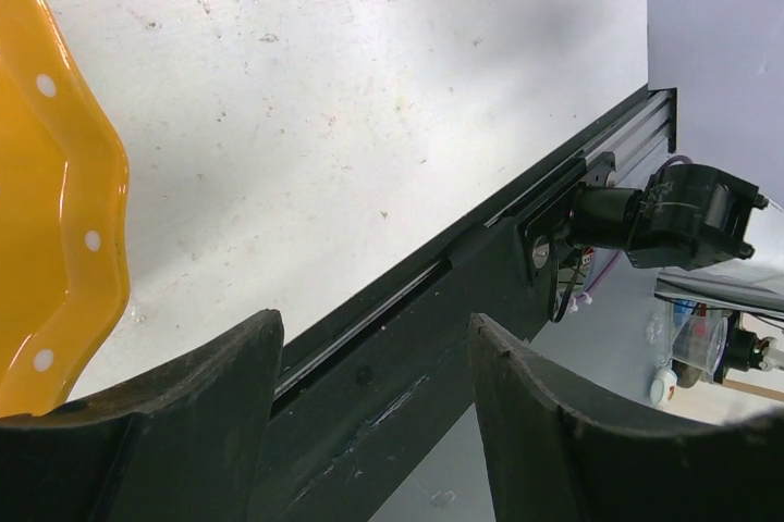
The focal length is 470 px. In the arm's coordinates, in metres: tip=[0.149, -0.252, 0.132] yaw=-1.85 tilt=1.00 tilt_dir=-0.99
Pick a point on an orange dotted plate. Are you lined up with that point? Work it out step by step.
Orange dotted plate: pixel (28, 160)
Where the gripper would land, going straight down: (206, 266)
Error right in the picture ≈ -0.073 m
Error up in the picture ≈ 0.049 m
Picture right, in the arm's axes = (cos(yaw), sin(yaw)) = (cos(-1.85), sin(-1.85)) = (-0.276, -0.961)
Picture up, in the arm's axes = (-sin(yaw), cos(yaw)) = (0.961, -0.276)
Move = error right × picture right + error up × picture up = -0.073 × (-0.276, -0.961) + 0.049 × (0.961, -0.276) = (0.067, 0.057) m
New position = tip + move = (0.149, -0.252) + (0.067, 0.057) = (0.216, -0.195) m
Distance to move = √(0.067² + 0.057²) = 0.088 m
Lined up (within 0.02 m)? 0.088 ≥ 0.02, so no
